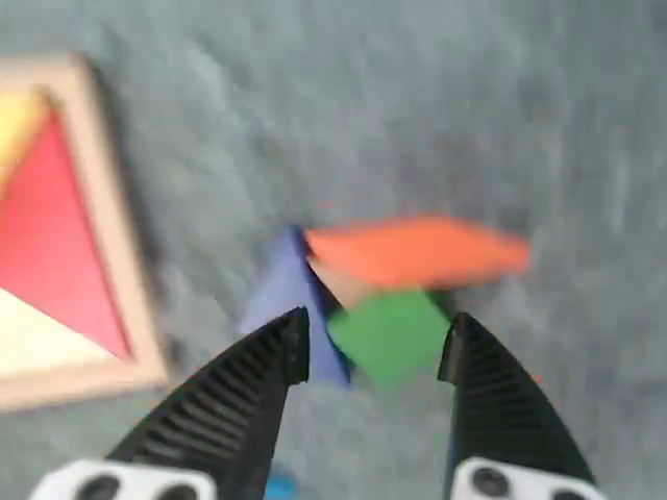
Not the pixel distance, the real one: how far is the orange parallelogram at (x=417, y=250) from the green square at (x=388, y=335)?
Approximately 3.2 centimeters.
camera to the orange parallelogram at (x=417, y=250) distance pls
Approximately 15.9 centimeters.
